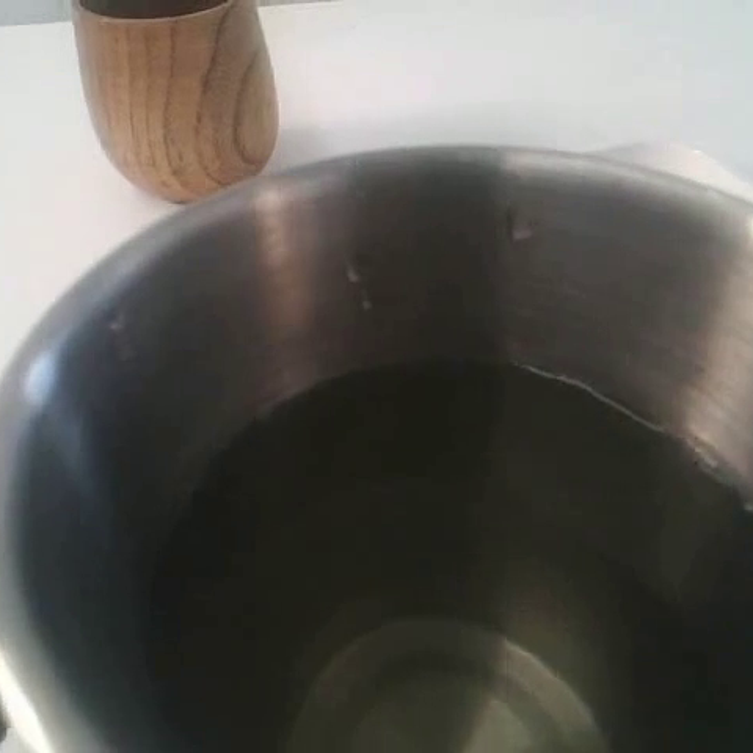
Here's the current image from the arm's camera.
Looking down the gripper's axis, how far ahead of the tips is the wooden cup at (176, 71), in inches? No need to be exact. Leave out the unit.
8
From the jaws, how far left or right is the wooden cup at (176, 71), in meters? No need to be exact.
0.07 to the left
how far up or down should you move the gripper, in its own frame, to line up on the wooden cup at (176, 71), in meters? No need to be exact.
0.06 up
